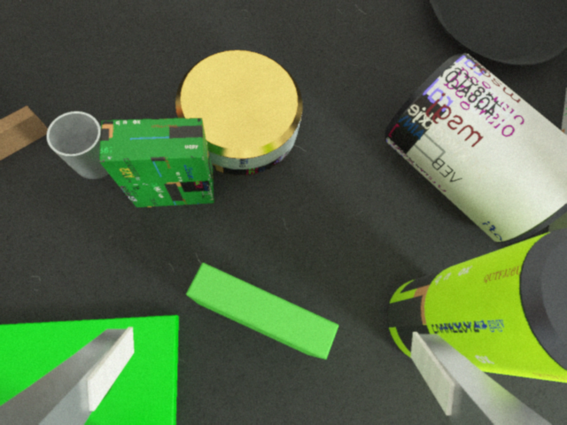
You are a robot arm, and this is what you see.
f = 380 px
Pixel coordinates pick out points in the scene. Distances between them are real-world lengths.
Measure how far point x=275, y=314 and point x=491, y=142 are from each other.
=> About 15.7cm
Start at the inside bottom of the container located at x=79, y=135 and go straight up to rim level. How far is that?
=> About 3.1cm
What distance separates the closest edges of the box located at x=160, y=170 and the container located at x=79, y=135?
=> About 1.6cm
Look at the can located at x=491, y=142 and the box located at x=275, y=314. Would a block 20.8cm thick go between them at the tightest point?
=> No
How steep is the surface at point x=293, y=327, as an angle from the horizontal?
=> About 0 degrees
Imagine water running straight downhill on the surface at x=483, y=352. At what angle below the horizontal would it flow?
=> About 90 degrees
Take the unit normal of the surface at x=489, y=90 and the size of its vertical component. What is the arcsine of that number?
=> About 85 degrees
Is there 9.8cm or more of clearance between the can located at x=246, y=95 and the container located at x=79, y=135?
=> No
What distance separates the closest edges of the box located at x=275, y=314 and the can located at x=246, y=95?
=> About 7.3cm
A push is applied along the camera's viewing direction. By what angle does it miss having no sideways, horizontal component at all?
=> About 19 degrees
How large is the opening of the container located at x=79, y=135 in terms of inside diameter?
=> About 2.8cm
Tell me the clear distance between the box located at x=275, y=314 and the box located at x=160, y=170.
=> About 5.2cm
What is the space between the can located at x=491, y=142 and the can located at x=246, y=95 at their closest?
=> About 5.9cm
